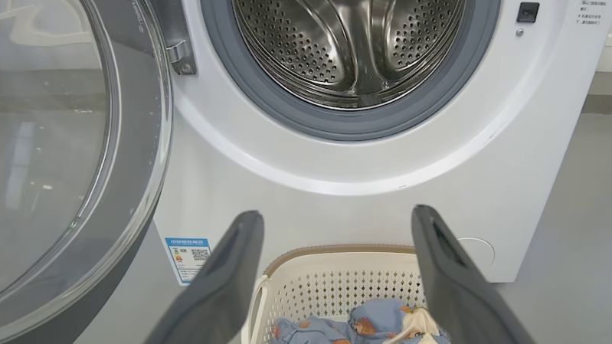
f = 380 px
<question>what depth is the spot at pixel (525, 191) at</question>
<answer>19 inches</answer>
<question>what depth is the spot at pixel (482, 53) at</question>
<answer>16 inches</answer>
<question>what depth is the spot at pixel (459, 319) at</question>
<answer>3 inches</answer>
